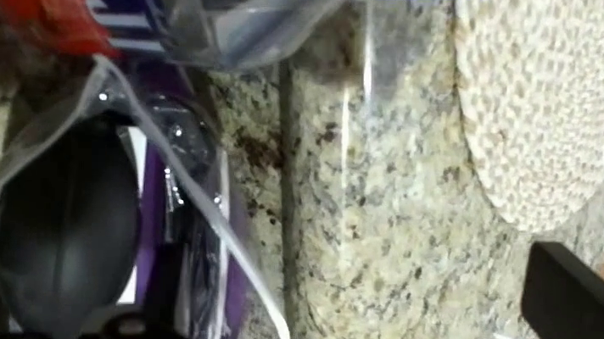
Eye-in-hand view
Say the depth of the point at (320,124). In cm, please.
Somewhere near 24.6 centimeters.

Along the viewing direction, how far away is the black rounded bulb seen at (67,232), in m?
The depth is 0.203 meters.

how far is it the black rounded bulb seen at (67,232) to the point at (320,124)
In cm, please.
~10.4 centimeters

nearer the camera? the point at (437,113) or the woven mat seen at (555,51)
Looks like the point at (437,113).

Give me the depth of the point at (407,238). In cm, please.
Roughly 29.4 centimeters from the viewpoint.

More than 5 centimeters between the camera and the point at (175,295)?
yes

